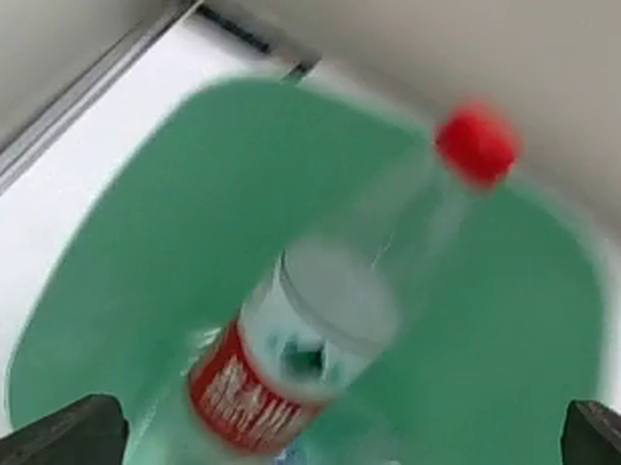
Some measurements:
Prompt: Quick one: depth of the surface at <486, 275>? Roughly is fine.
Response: about 15 in

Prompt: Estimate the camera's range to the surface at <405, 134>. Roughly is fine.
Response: about 14 in

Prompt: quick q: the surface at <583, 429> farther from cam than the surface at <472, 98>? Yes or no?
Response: no

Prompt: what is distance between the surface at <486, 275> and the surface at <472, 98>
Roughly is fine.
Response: about 13 in

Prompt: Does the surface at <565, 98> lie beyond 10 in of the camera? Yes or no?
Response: yes

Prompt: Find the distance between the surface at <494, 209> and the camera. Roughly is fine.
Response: about 14 in

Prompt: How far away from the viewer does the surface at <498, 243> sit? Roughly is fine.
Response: about 15 in

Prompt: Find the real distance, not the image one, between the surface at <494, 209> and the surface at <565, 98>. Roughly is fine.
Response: about 12 in

